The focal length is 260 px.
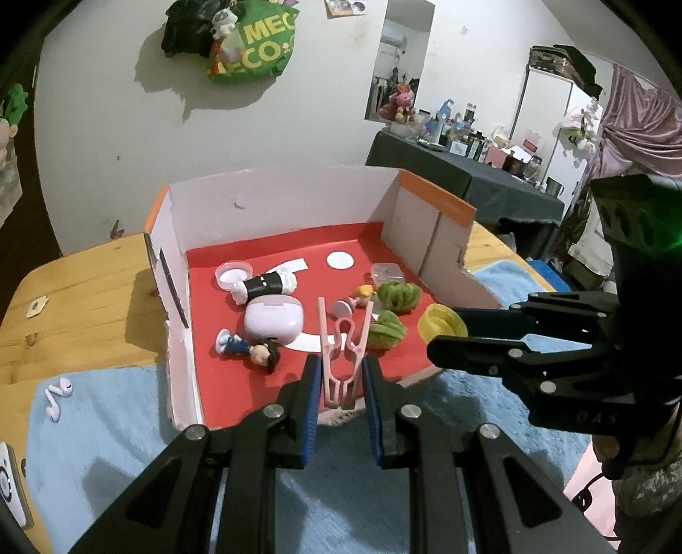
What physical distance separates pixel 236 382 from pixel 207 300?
104mm

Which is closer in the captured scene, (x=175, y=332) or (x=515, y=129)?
(x=175, y=332)

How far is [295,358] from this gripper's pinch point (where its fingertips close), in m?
0.088

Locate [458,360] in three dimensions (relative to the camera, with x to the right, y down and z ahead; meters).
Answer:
(0.060, 0.034, 0.123)

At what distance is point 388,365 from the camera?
214 mm

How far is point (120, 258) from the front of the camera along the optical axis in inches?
10.98

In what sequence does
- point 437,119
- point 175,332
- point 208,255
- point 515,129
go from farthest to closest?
1. point 515,129
2. point 437,119
3. point 208,255
4. point 175,332

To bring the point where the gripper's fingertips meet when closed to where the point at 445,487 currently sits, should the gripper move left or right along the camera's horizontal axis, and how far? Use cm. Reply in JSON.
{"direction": "right", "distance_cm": 2.5}

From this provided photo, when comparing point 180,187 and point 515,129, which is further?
point 515,129

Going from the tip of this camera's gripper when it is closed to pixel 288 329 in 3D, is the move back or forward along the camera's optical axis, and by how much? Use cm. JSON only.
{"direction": "forward", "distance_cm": 7.6}

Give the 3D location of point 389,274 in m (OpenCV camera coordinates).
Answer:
(0.054, -0.024, 0.289)

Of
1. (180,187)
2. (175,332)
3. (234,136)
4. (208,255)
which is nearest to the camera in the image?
(175,332)

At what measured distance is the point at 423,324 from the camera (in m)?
0.145

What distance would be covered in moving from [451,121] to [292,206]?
1508mm

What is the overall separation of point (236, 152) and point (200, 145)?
181mm

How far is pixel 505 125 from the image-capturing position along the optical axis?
138.2 cm

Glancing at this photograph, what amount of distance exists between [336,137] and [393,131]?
12.15 inches

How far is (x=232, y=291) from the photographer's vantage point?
234mm

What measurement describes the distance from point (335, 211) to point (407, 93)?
4.127 ft

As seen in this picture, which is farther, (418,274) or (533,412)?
(418,274)

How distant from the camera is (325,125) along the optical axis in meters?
1.090

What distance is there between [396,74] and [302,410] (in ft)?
5.002

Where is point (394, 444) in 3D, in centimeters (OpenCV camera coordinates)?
(1.6, 4.5, 6.9)

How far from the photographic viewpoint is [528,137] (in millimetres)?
1179

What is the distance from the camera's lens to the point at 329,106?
3.345 ft

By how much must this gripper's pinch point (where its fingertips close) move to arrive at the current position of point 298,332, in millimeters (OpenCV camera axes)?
(-36, -5, 82)

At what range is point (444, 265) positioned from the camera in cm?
27.9
